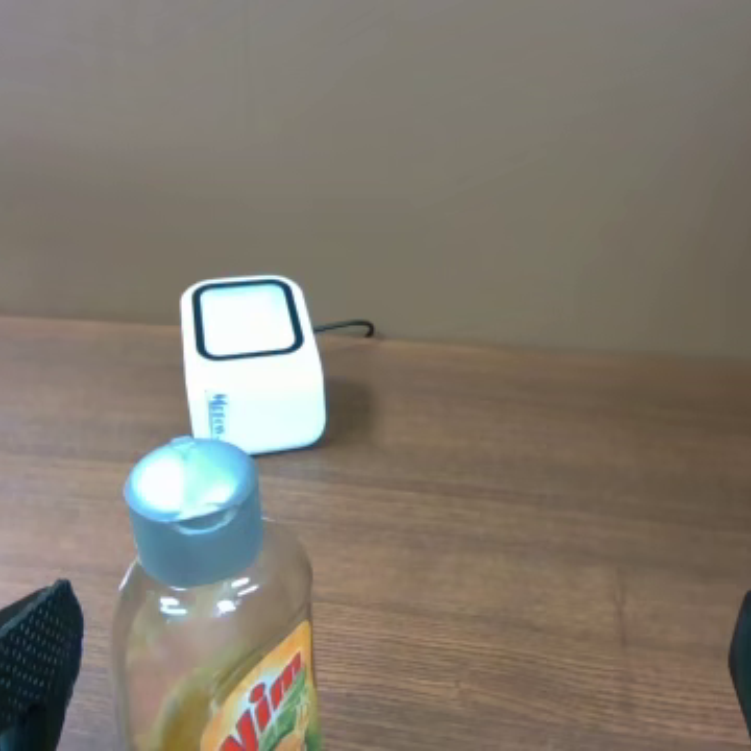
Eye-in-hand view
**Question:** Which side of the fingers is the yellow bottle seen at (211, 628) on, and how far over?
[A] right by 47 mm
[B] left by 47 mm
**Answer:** B

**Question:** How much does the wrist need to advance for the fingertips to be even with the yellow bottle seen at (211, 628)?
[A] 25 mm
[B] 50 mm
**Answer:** B

